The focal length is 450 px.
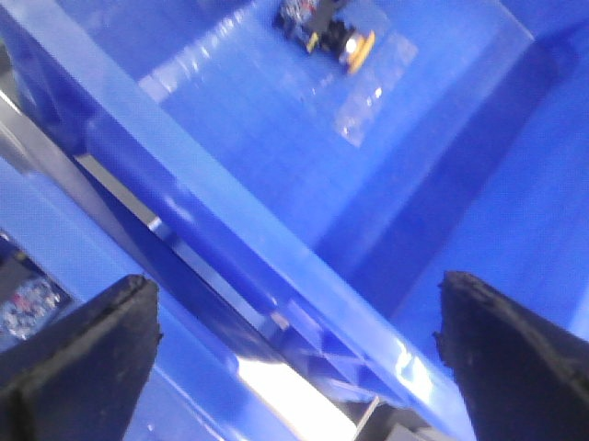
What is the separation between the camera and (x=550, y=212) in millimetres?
289

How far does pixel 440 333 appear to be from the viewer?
11.0 cm

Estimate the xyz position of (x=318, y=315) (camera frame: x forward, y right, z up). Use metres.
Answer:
(0.159, 0.008, -0.041)

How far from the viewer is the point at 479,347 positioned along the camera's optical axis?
3.59 inches

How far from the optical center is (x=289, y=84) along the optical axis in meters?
0.380

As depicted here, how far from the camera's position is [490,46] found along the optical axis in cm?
46.6

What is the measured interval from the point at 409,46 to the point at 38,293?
14.52 inches

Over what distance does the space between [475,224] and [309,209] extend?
13.6cm

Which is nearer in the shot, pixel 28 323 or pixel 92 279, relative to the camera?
pixel 92 279

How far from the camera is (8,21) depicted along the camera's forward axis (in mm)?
158

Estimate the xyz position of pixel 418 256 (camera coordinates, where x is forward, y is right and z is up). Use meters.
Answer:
(0.372, 0.101, -0.047)

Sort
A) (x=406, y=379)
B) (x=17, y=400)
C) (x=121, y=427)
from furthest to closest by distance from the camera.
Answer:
1. (x=406, y=379)
2. (x=121, y=427)
3. (x=17, y=400)

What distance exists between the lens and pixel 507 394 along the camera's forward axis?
8.3cm

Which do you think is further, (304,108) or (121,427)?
(304,108)

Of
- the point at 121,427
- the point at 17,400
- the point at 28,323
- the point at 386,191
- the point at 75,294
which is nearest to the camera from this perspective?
the point at 17,400

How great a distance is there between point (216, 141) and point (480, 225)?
0.216 meters

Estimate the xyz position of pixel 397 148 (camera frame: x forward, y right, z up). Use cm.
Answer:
(39.7, 9.0, 4.6)

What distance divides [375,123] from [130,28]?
8.33 inches

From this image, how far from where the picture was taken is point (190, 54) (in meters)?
0.353

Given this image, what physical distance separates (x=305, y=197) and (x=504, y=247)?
0.479 ft

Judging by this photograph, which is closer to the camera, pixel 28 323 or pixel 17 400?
pixel 17 400

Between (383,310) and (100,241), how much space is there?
0.832 ft

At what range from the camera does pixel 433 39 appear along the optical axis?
446 millimetres
